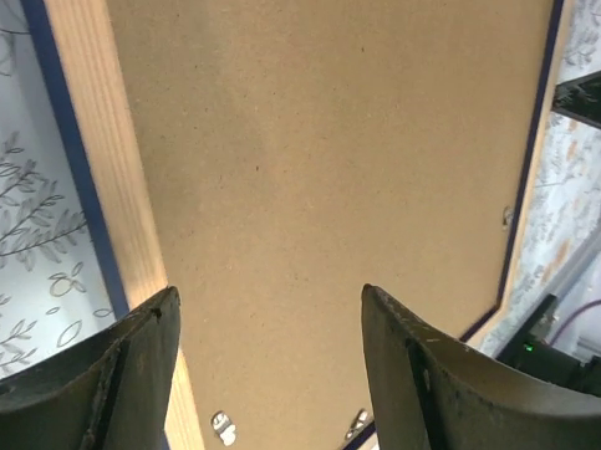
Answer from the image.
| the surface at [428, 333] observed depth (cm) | 11 |
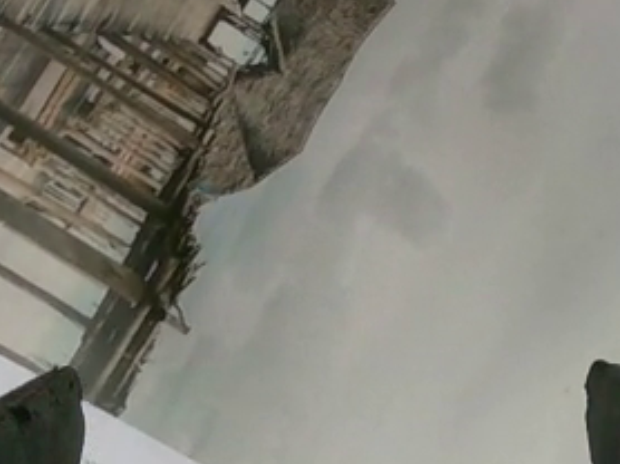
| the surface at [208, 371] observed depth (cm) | 28 |
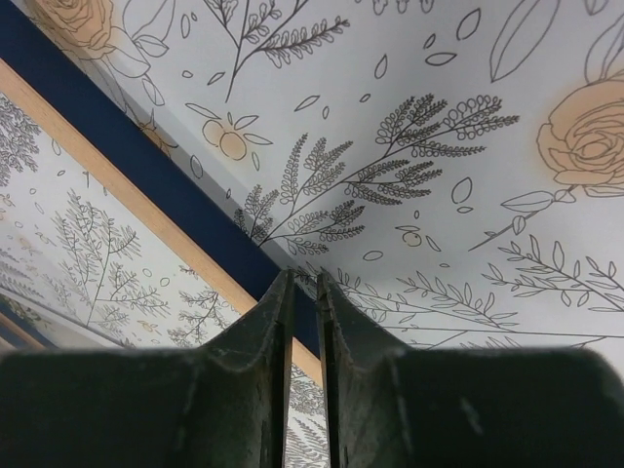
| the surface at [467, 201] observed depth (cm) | 11 |
